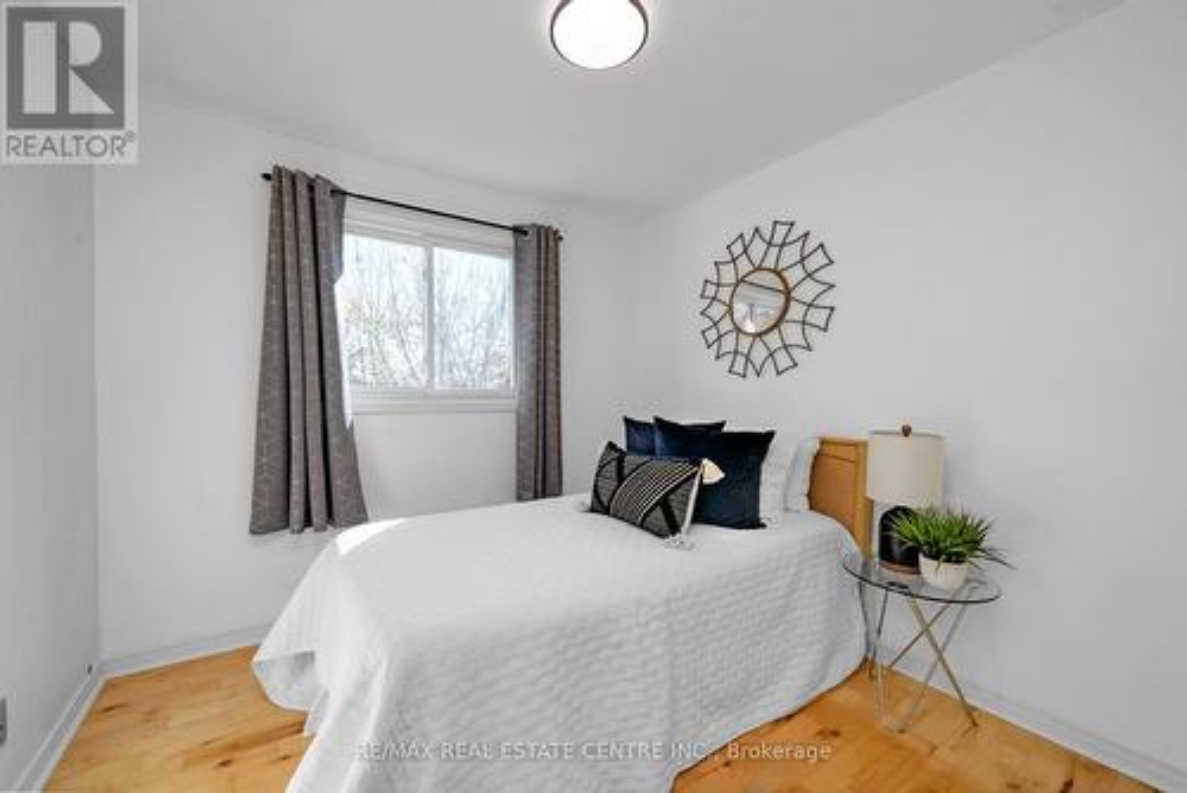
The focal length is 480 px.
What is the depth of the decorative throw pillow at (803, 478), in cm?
231.6
